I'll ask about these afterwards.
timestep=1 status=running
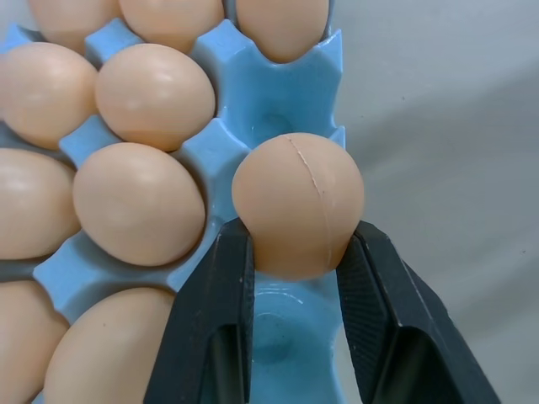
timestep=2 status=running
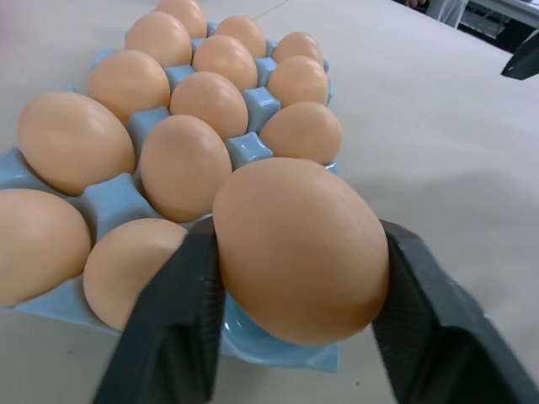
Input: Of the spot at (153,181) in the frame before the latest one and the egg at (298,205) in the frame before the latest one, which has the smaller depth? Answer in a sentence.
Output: Pretty sure it's the egg at (298,205) in the frame before the latest one.
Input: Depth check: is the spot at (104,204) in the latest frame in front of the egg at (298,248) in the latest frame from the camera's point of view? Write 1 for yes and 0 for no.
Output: 0
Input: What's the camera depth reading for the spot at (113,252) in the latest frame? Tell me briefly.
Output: Roughly 10.4 centimetres from the viewpoint.
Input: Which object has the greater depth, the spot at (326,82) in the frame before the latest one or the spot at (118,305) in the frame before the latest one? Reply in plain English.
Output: The spot at (326,82) in the frame before the latest one.
